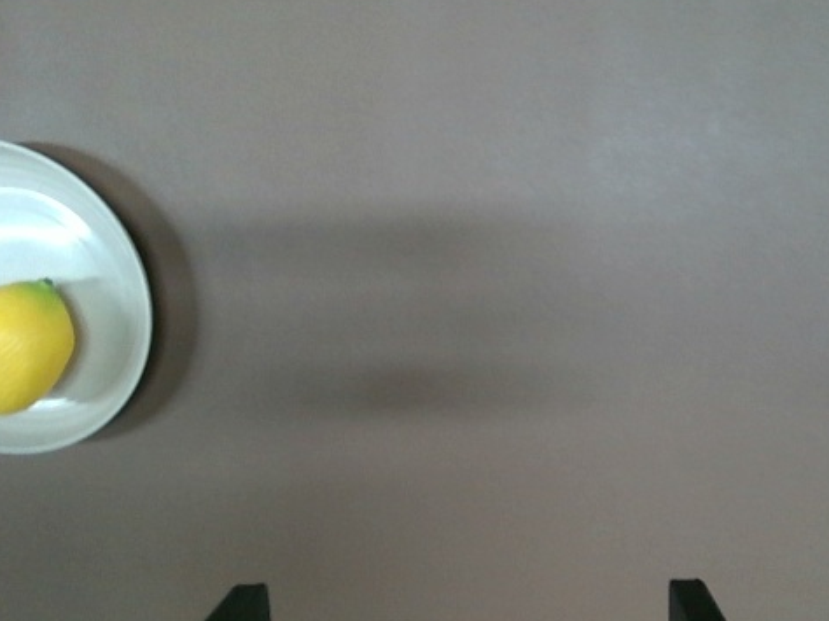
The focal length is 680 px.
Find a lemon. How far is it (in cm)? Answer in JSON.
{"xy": [11, 347], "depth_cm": 39.3}
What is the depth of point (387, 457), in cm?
45.3
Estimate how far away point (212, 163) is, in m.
0.418
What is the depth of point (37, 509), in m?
0.470
